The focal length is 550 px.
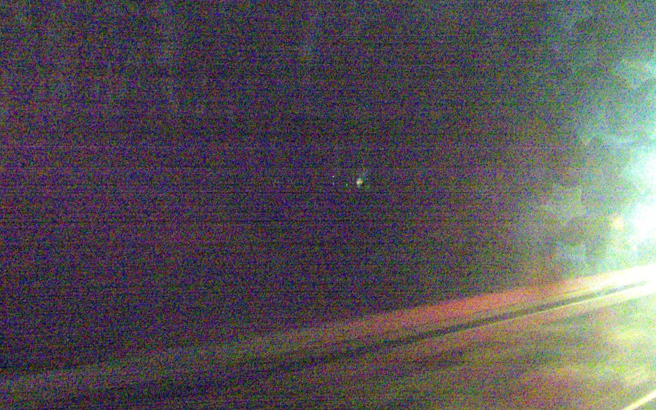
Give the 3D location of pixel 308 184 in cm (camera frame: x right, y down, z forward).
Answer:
(-47, -56, 1517)

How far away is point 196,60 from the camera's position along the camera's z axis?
14.0m

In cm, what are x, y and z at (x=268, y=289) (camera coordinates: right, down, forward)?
(-180, 258, 1779)

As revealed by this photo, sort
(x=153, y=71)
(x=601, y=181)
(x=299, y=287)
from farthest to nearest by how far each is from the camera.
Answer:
(x=153, y=71)
(x=299, y=287)
(x=601, y=181)

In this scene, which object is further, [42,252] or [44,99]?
[44,99]

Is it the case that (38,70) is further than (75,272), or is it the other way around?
(38,70)

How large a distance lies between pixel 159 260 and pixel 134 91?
53.1 m

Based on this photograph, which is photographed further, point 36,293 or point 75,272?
point 36,293

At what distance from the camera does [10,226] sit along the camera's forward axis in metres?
6.13

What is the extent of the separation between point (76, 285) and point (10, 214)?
3.35ft

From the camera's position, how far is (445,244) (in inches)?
380

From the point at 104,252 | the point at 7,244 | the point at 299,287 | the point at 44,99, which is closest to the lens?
the point at 7,244

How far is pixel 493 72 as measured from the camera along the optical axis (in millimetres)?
14143

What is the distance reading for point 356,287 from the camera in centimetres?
3078

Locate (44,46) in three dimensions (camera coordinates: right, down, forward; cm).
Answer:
(-626, -342, 1290)

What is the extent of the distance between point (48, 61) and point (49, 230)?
8.39 m

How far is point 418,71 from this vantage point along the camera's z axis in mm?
11001

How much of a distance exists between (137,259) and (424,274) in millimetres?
4206

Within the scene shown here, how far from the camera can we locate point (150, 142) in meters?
14.9

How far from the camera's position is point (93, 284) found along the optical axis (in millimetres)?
6013

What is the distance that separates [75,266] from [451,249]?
19.6 feet

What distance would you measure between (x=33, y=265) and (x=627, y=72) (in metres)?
49.9

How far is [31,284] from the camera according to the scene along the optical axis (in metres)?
6.38
